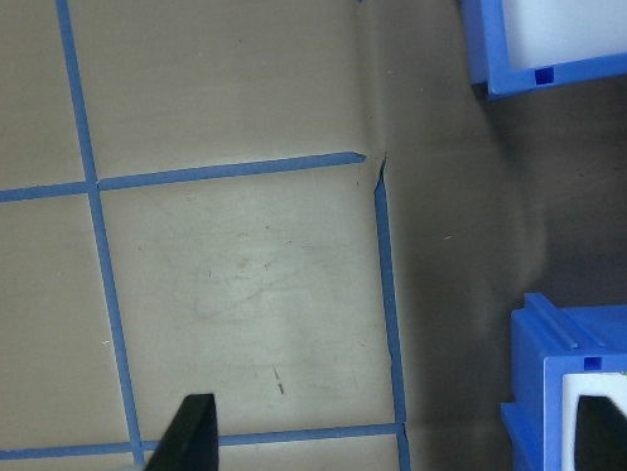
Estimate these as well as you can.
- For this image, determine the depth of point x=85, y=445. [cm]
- 55cm.
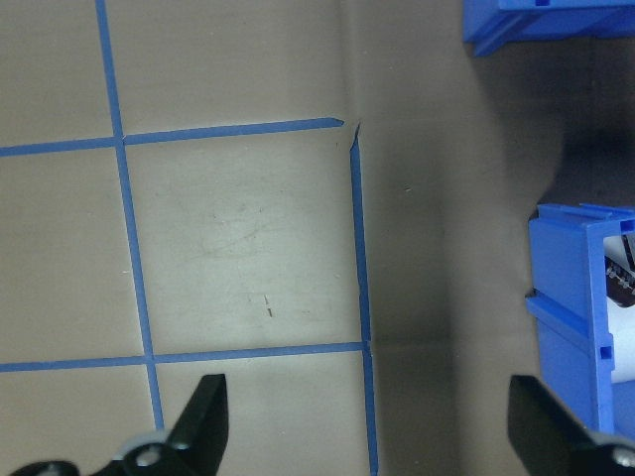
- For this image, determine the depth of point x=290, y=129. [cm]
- 47cm.
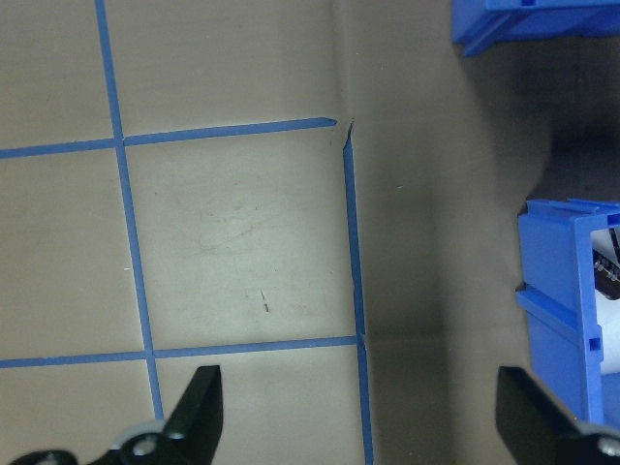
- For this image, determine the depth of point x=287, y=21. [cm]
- 46cm.
